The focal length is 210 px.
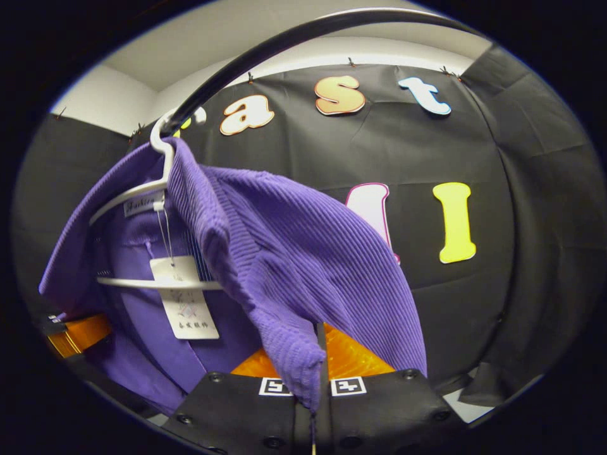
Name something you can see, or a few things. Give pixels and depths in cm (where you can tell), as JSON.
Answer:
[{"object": "white tag", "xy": [186, 303], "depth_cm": 13.4}, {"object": "garment", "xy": [296, 253], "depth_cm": 13.8}, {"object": "rail", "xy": [259, 54]}]

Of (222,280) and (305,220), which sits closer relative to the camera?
(222,280)

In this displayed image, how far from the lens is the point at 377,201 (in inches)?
22.15

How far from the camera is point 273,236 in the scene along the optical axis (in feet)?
0.450

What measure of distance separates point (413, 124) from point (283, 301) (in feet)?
2.554

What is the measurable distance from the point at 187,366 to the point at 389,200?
622mm

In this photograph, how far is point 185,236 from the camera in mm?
138

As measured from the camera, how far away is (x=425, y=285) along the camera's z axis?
20.03 inches

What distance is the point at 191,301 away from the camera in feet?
0.443

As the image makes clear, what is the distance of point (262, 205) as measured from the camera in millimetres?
134

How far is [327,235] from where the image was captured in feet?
0.431

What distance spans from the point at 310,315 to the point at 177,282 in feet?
0.349

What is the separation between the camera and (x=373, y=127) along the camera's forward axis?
1.945 feet

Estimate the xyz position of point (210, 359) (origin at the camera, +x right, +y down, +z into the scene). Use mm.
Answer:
(-87, 136, 133)

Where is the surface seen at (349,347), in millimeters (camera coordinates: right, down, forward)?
(26, 78, 95)

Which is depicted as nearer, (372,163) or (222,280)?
(222,280)

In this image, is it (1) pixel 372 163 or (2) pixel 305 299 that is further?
(1) pixel 372 163

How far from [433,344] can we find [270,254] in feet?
2.354
